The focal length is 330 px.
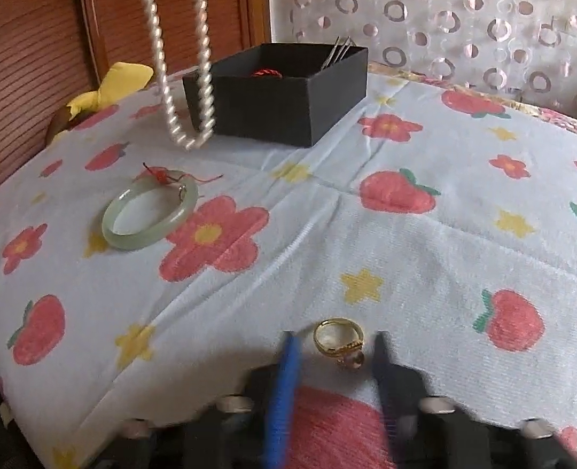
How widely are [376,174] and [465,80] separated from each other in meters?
2.021

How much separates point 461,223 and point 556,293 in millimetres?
69

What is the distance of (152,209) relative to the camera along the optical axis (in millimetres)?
214

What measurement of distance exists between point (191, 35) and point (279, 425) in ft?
4.272

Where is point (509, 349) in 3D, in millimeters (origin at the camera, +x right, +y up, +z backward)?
(94, -49, -112)

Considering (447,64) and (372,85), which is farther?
(447,64)

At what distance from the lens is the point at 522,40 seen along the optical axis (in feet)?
4.274

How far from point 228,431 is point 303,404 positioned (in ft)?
0.167

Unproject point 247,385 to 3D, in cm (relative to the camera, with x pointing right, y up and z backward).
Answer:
(-1.3, -4.3, -8.7)

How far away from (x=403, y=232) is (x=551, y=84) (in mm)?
2088

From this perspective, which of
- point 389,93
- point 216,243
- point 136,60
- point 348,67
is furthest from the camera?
point 136,60

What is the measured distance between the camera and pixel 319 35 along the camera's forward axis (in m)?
1.998

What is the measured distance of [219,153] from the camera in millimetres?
258

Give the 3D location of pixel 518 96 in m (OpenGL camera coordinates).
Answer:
(1.368, 0.896, -1.536)

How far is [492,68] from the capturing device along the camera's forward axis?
1.527 metres

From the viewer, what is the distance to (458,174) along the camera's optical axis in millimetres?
208

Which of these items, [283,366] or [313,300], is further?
[313,300]

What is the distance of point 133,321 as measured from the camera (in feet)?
0.486

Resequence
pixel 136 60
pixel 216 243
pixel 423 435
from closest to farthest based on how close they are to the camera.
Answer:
pixel 423 435 → pixel 216 243 → pixel 136 60

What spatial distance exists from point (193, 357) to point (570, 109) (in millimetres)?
2263

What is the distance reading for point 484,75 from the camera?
1585 mm

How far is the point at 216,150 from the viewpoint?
0.264m

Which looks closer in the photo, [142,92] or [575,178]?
[575,178]
